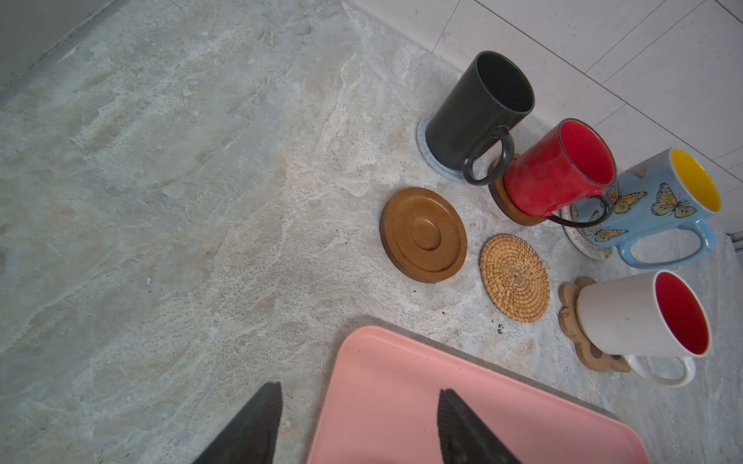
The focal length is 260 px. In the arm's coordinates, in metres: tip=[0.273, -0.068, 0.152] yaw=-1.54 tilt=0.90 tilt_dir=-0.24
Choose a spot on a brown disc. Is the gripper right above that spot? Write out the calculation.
Brown disc: pixel (422, 227)
Spot straight below the gripper: (301, 376)
Offset right in the image ≈ 0.129 m
Offset up in the image ≈ 0.145 m
Image right, in the arm's axes = (cos(yaw), sin(yaw)) = (cos(-1.54), sin(-1.54)) = (0.031, -1.000)
Image up, in the arm's axes = (-sin(yaw), cos(yaw)) = (1.000, 0.031)
Move = offset right × image right + offset up × image up = 0.129 × (0.031, -1.000) + 0.145 × (1.000, 0.031) = (0.149, -0.125) m
New position = tip + move = (0.273, -0.068) + (0.149, -0.125) = (0.422, -0.193) m
Distance to move = √(0.149² + (-0.125)²) = 0.194 m
Lined up (within 0.02 m)? 0.194 ≥ 0.02, so no
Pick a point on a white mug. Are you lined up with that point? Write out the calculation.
White mug: pixel (641, 314)
Spot straight below the gripper: (301, 376)
Offset right in the image ≈ 0.343 m
Offset up in the image ≈ 0.050 m
Image right, in the arm's axes = (cos(yaw), sin(yaw)) = (cos(-1.54), sin(-1.54)) = (0.031, -1.000)
Image up, in the arm's axes = (-sin(yaw), cos(yaw)) = (1.000, 0.031)
Move = offset right × image right + offset up × image up = 0.343 × (0.031, -1.000) + 0.050 × (1.000, 0.031) = (0.061, -0.341) m
New position = tip + move = (0.273, -0.068) + (0.061, -0.341) = (0.334, -0.409) m
Distance to move = √(0.061² + (-0.341)²) = 0.346 m
Lined up (within 0.02 m)? 0.346 ≥ 0.02, so no
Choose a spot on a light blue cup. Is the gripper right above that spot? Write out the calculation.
Light blue cup: pixel (664, 195)
Spot straight below the gripper: (301, 376)
Offset right in the image ≈ 0.395 m
Offset up in the image ≈ 0.176 m
Image right, in the arm's axes = (cos(yaw), sin(yaw)) = (cos(-1.54), sin(-1.54)) = (0.031, -1.000)
Image up, in the arm's axes = (-sin(yaw), cos(yaw)) = (1.000, 0.031)
Move = offset right × image right + offset up × image up = 0.395 × (0.031, -1.000) + 0.176 × (1.000, 0.031) = (0.188, -0.390) m
New position = tip + move = (0.273, -0.068) + (0.188, -0.390) = (0.461, -0.458) m
Distance to move = √(0.188² + (-0.390)²) = 0.433 m
Lined up (within 0.02 m)? 0.433 ≥ 0.02, so no
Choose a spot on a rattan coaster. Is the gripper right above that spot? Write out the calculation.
Rattan coaster: pixel (512, 268)
Spot straight below the gripper: (301, 376)
Offset right in the image ≈ 0.259 m
Offset up in the image ≈ 0.111 m
Image right, in the arm's axes = (cos(yaw), sin(yaw)) = (cos(-1.54), sin(-1.54)) = (0.031, -1.000)
Image up, in the arm's axes = (-sin(yaw), cos(yaw)) = (1.000, 0.031)
Move = offset right × image right + offset up × image up = 0.259 × (0.031, -1.000) + 0.111 × (1.000, 0.031) = (0.119, -0.256) m
New position = tip + move = (0.273, -0.068) + (0.119, -0.256) = (0.392, -0.324) m
Distance to move = √(0.119² + (-0.256)²) = 0.282 m
Lined up (within 0.02 m)? 0.282 ≥ 0.02, so no
